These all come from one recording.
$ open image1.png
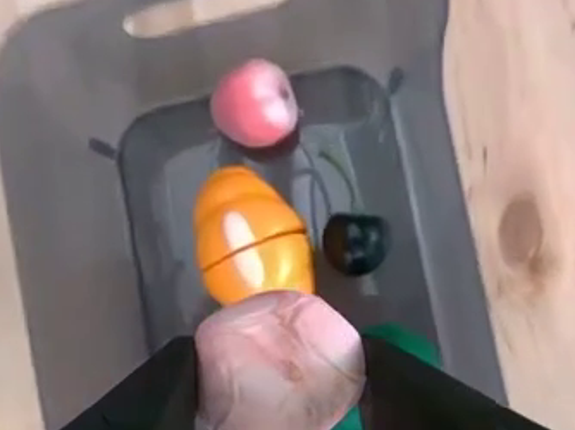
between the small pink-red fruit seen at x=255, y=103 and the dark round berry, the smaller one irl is the dark round berry.
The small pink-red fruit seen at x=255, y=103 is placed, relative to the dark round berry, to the left in this shot.
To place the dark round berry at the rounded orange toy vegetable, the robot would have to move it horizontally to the left in the image.
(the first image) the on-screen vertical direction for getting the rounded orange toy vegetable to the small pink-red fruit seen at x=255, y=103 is up
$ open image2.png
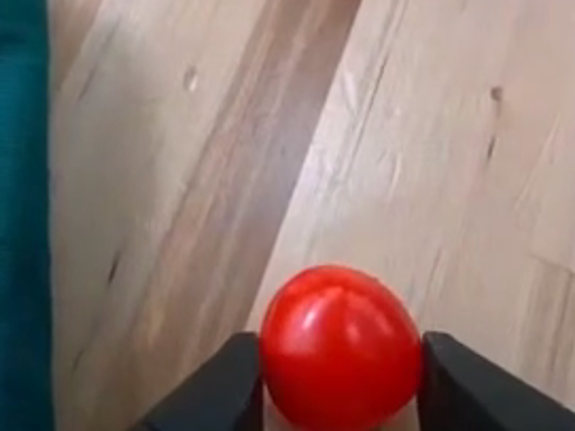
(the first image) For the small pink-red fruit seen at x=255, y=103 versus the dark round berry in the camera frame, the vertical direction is up.
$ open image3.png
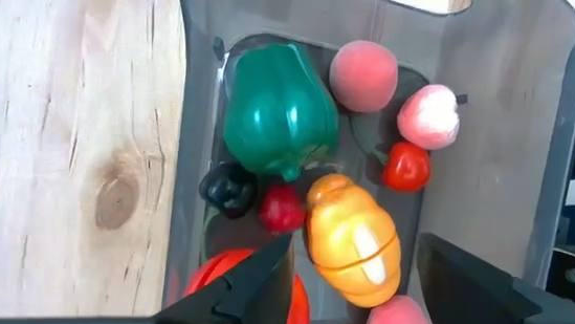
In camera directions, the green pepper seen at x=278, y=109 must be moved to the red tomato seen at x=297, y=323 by 0.6 cm to the right, 8.8 cm down and 1.3 cm forward.
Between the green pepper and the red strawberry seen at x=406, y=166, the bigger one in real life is the green pepper.
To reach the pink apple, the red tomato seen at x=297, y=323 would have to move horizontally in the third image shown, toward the right.
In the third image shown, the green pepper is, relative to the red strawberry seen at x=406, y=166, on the left.
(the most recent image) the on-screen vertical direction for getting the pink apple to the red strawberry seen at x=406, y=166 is down
